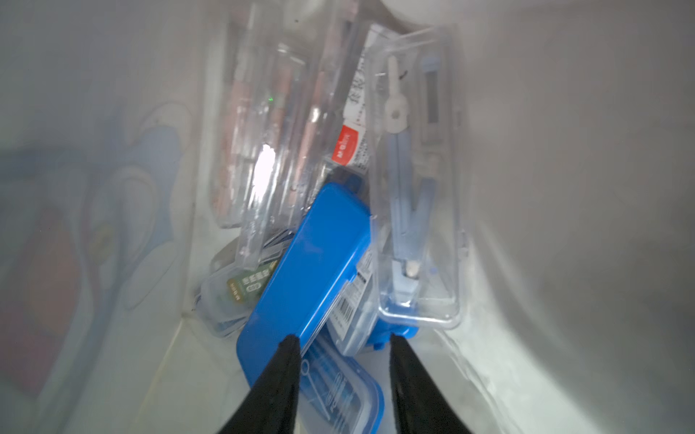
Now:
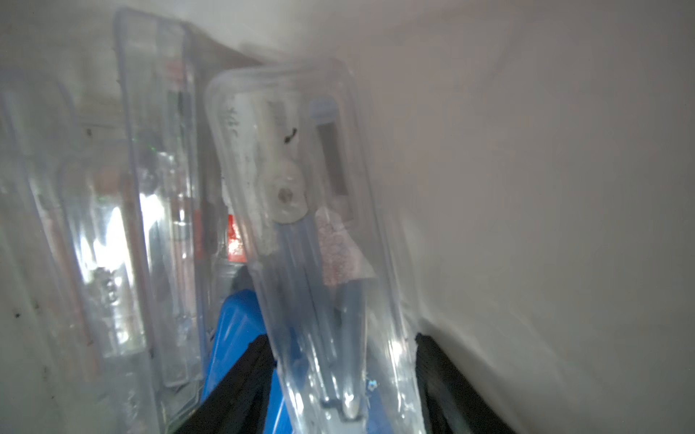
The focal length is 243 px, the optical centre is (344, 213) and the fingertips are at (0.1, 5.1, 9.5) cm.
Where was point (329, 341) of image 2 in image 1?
[405, 218]
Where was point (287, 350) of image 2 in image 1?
[383, 215]
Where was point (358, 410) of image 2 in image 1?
[417, 273]
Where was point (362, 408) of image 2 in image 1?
[420, 273]
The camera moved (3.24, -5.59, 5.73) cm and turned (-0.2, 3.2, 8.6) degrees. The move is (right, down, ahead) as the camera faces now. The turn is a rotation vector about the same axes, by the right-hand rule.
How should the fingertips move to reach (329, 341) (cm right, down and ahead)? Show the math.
Match in image 1: (405, 218)
Lens distortion: small
Corrected for the turn = (405, 218) rotated by (0.2, -3.2, -8.6) degrees = (391, 209)
Parallax in y = 209 - 341 = -132 px
Pixels from centre = 209 - 213 = -4 px
Depth = (focal length * move down - pixels from centre * move ahead) / parallax = (243 * (-5.59) - (-4) * 5.73) / (-132) = (-1358.37 - (-22.92)) / (-132) = -1335.45 / (-132) = 10.1 cm
Right of the camera ~ -0.6 cm
Down from the camera ~ 5.0 cm
Offset = (right, down, depth) - fingertips = (-0.6, 5.0, 10.1) - (0.1, 5.1, 9.5) = (-0.7, -0.1, 0.6) cm
Is that point where the fingertips would close? maybe
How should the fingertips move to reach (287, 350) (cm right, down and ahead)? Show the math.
Match in image 1: (383, 215)
Lens distortion: small
Corrected for the turn = (383, 215) rotated by (0.2, -3.2, -8.6) degrees = (369, 209)
Parallax in y = 209 - 350 = -141 px
Pixels from centre = 209 - 213 = -4 px
Depth = (focal length * move down - pixels from centre * move ahead) / parallax = (243 * (-5.59) - (-4) * 5.73) / (-141) = (-1358.37 - (-22.92)) / (-141) = -1335.45 / (-141) = 9.5 cm
Right of the camera ~ -2.2 cm
Down from the camera ~ 5.0 cm
Offset = (right, down, depth) - fingertips = (-2.2, 5.0, 9.5) - (0.1, 5.1, 9.5) = (-2.3, -0.1, 0.0) cm
Is that point where the fingertips would close? maybe
